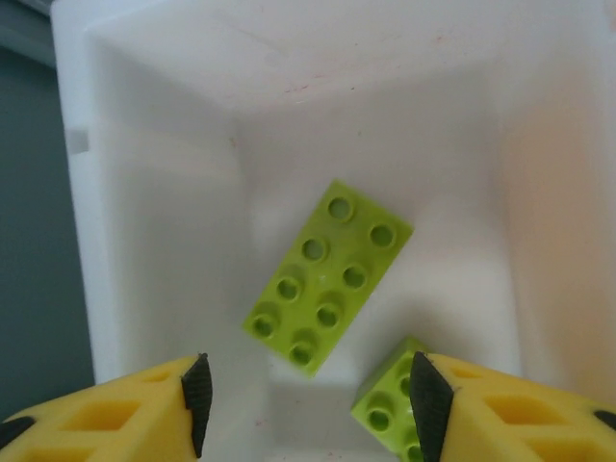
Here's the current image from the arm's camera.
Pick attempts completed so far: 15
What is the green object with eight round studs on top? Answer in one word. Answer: Brick
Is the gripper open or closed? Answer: It is open.
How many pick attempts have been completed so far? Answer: 15 pick attempts
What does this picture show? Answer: A gripper with yellow and black fingers is above a white container holding two lime green toy bricks.
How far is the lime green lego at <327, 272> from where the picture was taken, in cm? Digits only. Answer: 13.0
